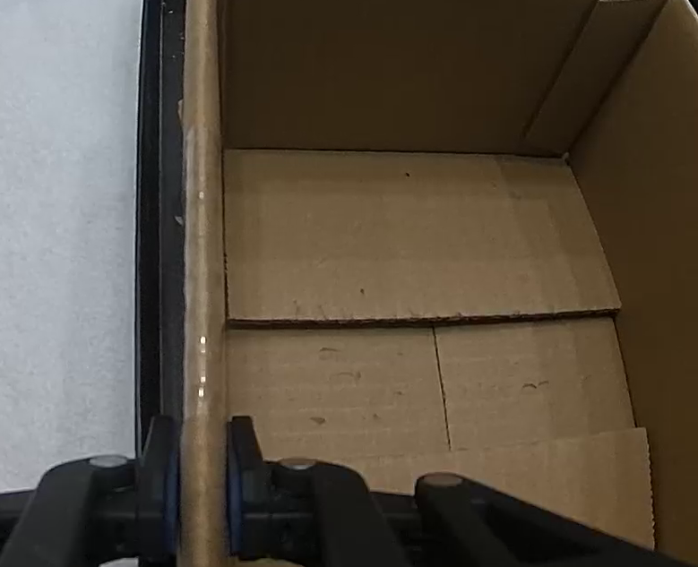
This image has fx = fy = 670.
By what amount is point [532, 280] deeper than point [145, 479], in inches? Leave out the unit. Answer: 5.3
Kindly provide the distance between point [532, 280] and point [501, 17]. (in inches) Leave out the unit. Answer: 3.5
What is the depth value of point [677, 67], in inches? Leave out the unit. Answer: 7.3
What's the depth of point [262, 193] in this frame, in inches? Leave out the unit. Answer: 8.9
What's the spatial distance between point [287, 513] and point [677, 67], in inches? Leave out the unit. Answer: 7.0
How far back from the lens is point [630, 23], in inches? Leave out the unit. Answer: 7.7
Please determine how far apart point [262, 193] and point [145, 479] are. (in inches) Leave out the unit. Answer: 5.7
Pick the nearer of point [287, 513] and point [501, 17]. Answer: point [287, 513]
